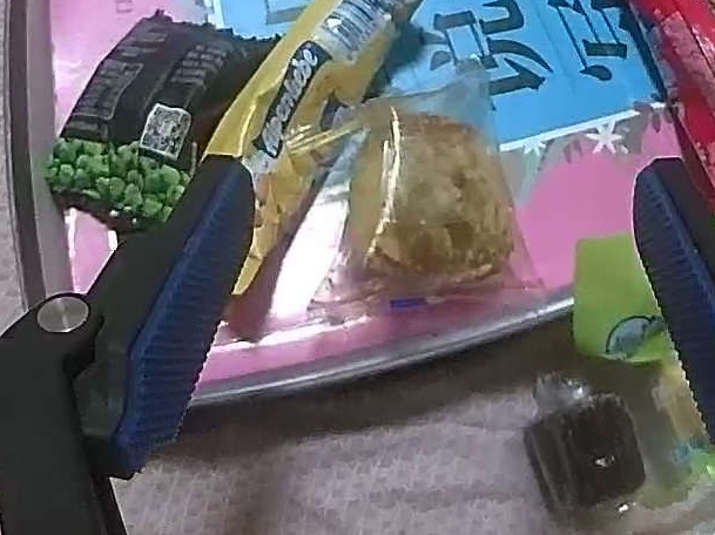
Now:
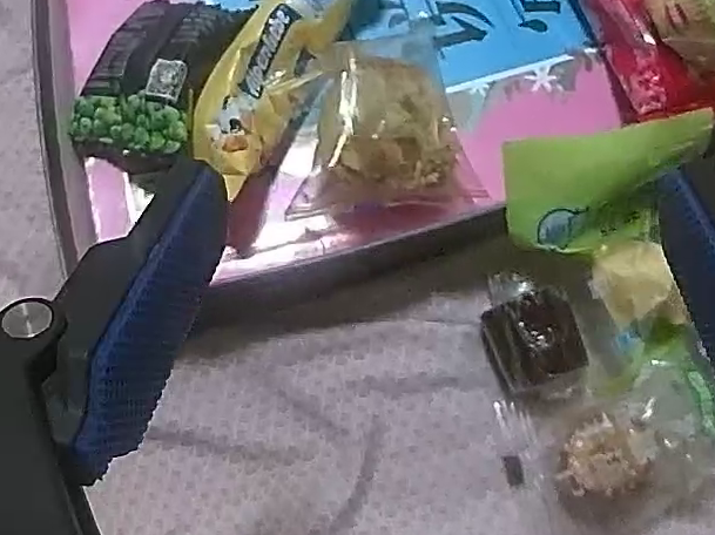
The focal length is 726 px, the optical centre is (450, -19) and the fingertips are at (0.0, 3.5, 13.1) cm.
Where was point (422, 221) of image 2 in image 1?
[467, 318]
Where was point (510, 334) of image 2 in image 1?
[562, 450]
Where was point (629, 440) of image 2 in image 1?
out of view
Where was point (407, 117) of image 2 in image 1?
[458, 196]
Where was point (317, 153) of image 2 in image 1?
[347, 227]
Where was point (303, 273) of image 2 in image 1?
[325, 370]
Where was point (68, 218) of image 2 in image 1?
[40, 280]
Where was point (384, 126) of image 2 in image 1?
[432, 208]
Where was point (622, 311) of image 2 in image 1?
[686, 423]
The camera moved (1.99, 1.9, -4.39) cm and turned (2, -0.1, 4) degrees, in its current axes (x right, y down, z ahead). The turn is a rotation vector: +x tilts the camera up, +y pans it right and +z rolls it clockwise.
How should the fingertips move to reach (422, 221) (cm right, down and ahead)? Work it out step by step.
Same point in image 1: (467, 318)
Lens distortion: too large to triangulate
Depth ≈ 21.8 cm
Right of the camera ≈ -0.9 cm
Down from the camera ≈ 7.5 cm
From the fingertips = (right, down, depth) - fingertips = (-0.9, 7.5, 21.8) - (0.0, 3.5, 13.1) = (-0.9, 4.0, 8.7) cm
If I closed now, would that point be between the fingertips? no
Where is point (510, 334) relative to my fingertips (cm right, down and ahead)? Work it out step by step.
Same point in image 1: (562, 450)
Lens distortion: too large to triangulate
Depth ≈ 19.7 cm
Right of the camera ≈ 1.8 cm
Down from the camera ≈ 10.5 cm
From the fingertips = (right, down, depth) - fingertips = (1.8, 10.5, 19.7) - (0.0, 3.5, 13.1) = (1.8, 7.0, 6.6) cm
If I closed now, would that point be between the fingertips? no
